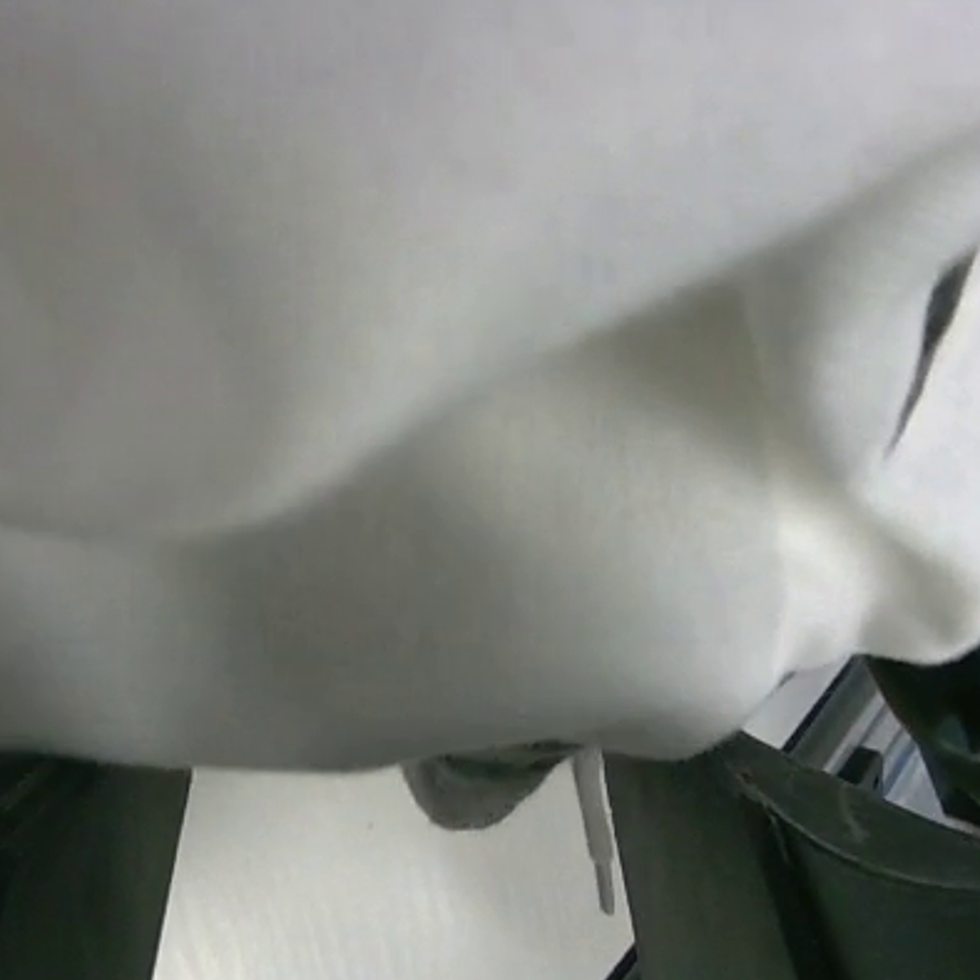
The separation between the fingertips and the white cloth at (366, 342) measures 85 millimetres.
